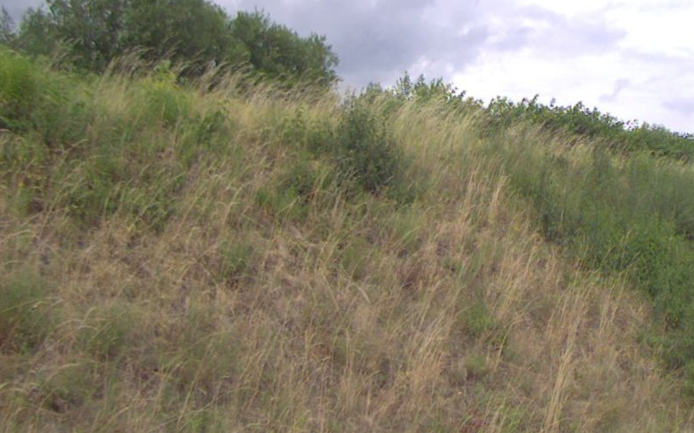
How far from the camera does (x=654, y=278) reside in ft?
38.9

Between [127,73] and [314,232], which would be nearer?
[314,232]

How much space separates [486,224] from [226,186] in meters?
3.74

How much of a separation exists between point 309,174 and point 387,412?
3.65 m

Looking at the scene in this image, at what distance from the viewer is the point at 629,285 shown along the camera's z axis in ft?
38.4

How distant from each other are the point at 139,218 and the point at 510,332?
393 centimetres

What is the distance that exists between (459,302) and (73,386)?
4411mm

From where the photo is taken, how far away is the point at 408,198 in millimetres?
11150

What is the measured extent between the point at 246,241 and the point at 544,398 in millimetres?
3317

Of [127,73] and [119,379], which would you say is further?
[127,73]

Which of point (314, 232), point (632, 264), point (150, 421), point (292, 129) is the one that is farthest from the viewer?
point (632, 264)

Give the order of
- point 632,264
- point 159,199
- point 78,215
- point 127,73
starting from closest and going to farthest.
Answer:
1. point 78,215
2. point 159,199
3. point 127,73
4. point 632,264

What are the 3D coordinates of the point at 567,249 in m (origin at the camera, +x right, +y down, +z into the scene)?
(3.05, 0.44, 11.70)

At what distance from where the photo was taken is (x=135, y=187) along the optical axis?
873 centimetres

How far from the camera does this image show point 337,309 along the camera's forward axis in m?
8.48

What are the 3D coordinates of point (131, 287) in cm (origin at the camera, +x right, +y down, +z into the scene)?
(-180, 59, 754)

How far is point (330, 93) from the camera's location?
43.9 ft

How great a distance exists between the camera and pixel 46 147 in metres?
8.78

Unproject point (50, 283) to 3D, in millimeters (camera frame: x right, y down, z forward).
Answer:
(-2170, 487, 6661)

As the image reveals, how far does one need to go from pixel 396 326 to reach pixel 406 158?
11.2ft

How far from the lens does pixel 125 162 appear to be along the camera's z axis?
906 centimetres

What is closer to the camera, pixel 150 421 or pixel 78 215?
pixel 150 421

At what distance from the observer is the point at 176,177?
938 cm
